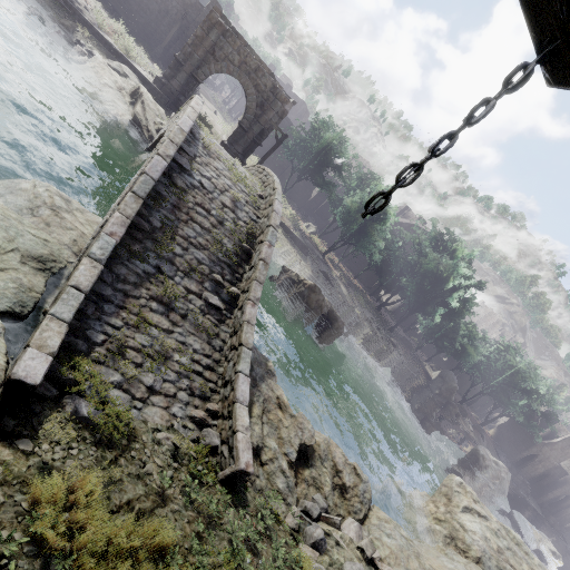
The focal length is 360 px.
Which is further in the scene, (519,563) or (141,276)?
(519,563)

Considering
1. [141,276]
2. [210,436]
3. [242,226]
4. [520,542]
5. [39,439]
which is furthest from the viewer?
[520,542]

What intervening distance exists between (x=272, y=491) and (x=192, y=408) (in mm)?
2395

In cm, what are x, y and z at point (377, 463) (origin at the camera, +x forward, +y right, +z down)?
(1854, 475, 923)

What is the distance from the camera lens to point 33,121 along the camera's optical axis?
12.9m

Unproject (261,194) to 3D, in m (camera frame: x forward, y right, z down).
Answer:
(12.90, -0.90, -3.28)

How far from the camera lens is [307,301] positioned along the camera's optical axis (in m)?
21.5

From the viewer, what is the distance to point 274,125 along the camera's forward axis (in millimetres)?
23875

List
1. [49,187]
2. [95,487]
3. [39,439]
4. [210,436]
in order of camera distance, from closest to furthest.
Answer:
1. [95,487]
2. [39,439]
3. [210,436]
4. [49,187]

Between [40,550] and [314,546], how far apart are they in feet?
17.7

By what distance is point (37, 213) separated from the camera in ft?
25.0

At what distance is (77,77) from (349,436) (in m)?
22.0

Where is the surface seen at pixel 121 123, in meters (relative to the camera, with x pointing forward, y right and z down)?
(16.89, -7.89, -7.80)

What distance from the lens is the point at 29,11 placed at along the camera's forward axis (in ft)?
57.0

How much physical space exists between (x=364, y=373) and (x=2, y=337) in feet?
85.3

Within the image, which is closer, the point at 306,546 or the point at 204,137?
the point at 306,546

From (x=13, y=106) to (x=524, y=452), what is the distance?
240ft

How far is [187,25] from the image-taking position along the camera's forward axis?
100 feet

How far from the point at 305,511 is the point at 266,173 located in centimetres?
1160

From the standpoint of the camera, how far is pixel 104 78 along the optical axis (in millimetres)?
18235

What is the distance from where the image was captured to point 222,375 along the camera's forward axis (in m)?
8.09

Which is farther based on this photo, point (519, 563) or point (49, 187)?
point (519, 563)

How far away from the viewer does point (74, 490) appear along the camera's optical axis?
4.04 metres
